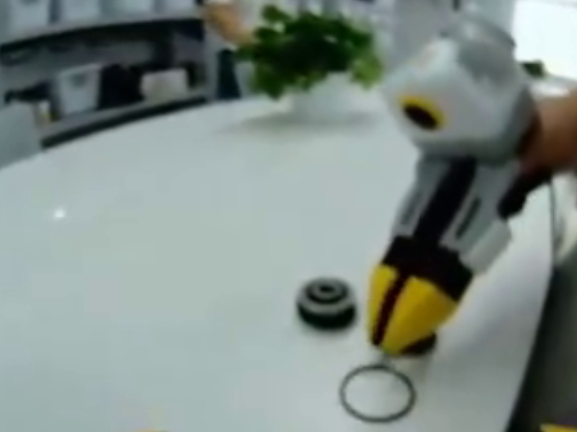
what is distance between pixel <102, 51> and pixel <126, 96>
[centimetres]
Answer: 49.4 cm
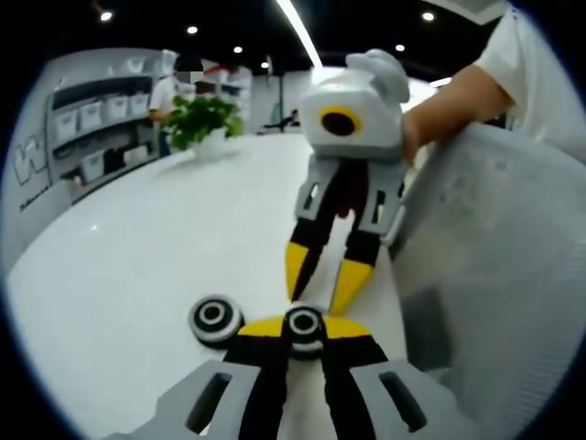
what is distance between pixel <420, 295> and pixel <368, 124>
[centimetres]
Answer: 18.1 cm
